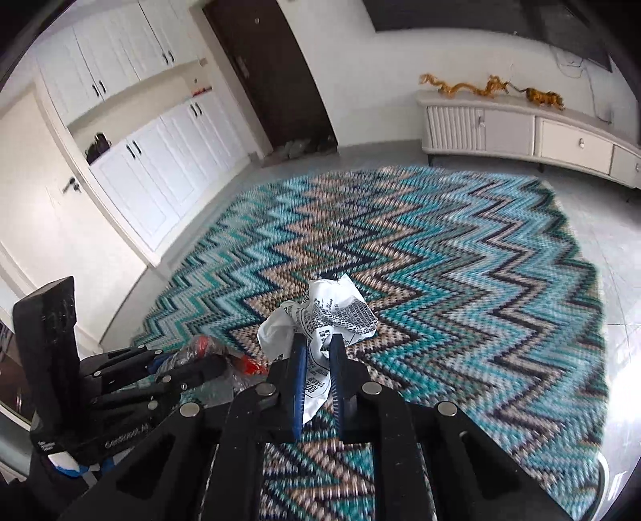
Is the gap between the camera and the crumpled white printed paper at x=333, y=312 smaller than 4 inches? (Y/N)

N.

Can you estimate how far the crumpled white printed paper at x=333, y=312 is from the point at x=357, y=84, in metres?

1.549 metres.

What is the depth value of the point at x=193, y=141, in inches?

65.7 inches.

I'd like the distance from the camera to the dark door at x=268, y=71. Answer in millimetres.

1617 millimetres.

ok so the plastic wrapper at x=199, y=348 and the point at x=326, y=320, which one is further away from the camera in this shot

The plastic wrapper at x=199, y=348.

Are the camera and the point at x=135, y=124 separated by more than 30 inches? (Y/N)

Y.

